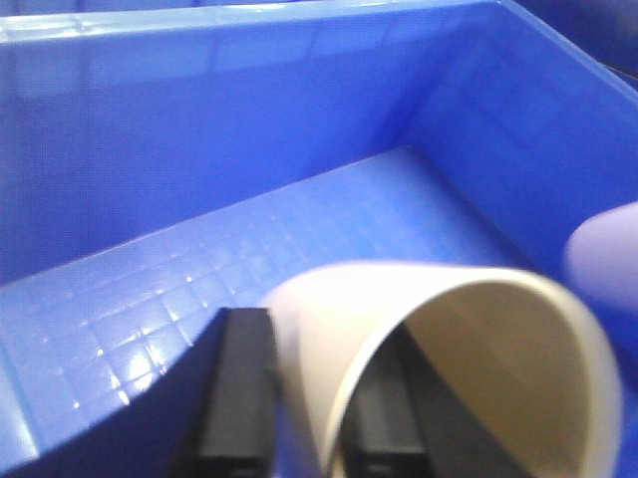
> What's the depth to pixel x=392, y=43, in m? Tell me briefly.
The z-distance from the camera to pixel x=392, y=43 is 0.344 meters.
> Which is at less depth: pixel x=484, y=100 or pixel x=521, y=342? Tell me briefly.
Of pixel x=484, y=100 and pixel x=521, y=342, nearest the camera position is pixel x=521, y=342.
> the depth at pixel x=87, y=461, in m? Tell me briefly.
The camera sees pixel x=87, y=461 at a depth of 0.063 meters.
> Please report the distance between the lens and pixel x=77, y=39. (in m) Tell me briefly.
The z-distance from the camera to pixel x=77, y=39 is 0.195 meters.
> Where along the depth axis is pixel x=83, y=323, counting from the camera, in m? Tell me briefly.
Relative to the camera, pixel x=83, y=323 sits at a depth of 0.281 meters.
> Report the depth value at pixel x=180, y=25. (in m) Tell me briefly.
From where the picture was taken, pixel x=180, y=25 is about 0.224 meters away.
